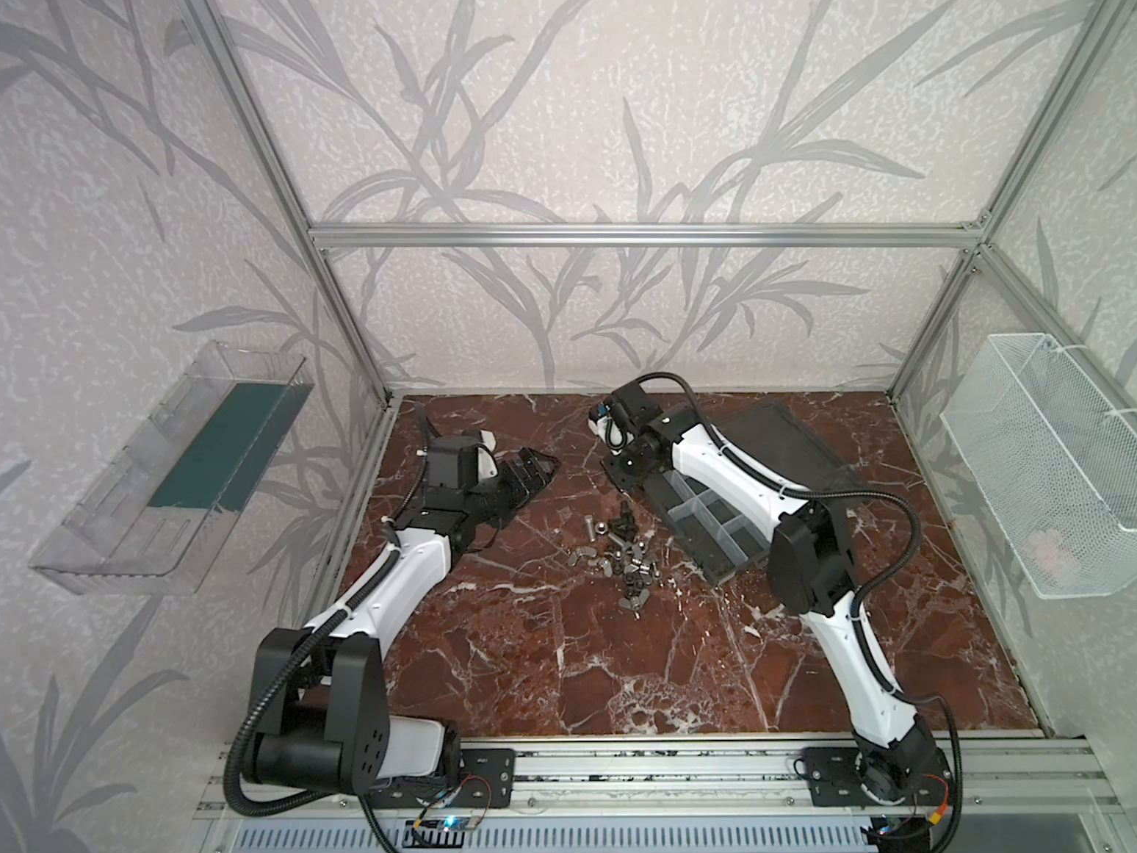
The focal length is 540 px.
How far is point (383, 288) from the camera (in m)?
1.068
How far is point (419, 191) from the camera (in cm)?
92.5
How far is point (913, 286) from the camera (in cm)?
107.9
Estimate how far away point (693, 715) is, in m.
0.812
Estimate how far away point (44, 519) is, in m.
0.542
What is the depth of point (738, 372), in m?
1.253
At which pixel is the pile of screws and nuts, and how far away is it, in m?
(618, 552), 0.969 m
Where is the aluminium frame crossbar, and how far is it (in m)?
(352, 233), 0.962 m
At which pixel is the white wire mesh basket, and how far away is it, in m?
(1102, 525), 0.615 m
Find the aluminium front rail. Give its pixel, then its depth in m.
(543, 780), 0.766 m
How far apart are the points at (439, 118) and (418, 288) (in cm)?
32.8
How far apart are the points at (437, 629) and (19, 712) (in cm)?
46.8
